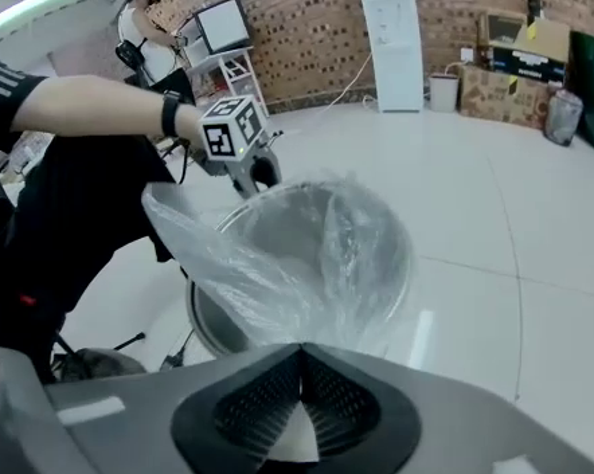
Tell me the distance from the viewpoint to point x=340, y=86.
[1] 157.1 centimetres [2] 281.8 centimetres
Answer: 1
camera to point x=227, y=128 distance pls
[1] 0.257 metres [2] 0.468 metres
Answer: 1
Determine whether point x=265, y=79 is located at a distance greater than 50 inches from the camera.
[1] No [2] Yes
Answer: 2
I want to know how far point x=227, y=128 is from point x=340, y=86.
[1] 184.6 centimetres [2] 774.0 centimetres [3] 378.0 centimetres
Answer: 1
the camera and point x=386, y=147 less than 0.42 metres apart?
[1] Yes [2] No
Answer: 2
